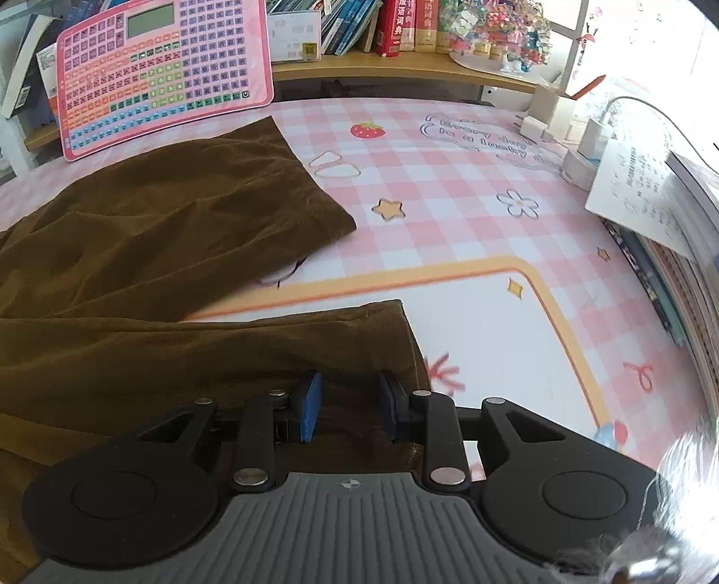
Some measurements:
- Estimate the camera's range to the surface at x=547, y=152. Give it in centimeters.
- roughly 34.2 cm
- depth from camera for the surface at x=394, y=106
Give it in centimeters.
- roughly 38.1 cm
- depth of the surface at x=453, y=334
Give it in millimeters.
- roughly 190 mm
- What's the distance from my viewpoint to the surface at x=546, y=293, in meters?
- roughly 0.209 m
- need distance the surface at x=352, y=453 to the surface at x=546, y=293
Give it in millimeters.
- roughly 173 mm
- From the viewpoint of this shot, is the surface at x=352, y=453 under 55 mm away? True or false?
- false
